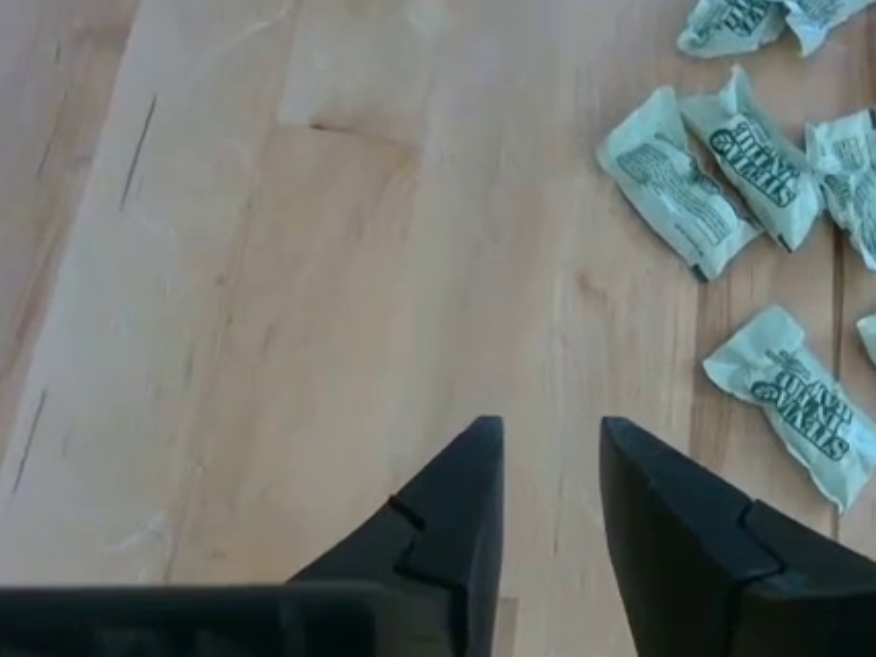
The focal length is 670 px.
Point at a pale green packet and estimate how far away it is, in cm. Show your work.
Location: (764, 165)
Edge pixels: (715, 96), (810, 230)
Size in the image = √((810 − 715)² + (230 − 96)²) = 164 px
Actual size ≈ 5.1 cm
Depth = focal length × actual size ÷ size in the image = 670 × 5.1 ÷ 164 = 20.8 cm
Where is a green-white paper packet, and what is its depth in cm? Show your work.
Location: (764, 366)
Edge pixels: (736, 333), (871, 471)
Size in the image = √((871 − 736)² + (471 − 333)²) = 193 px
Actual size ≈ 5.4 cm
Depth = focal length × actual size ÷ size in the image = 670 × 5.4 ÷ 193 = 18.7 cm
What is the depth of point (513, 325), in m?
0.190
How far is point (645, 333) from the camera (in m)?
0.194
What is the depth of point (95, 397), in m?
0.172
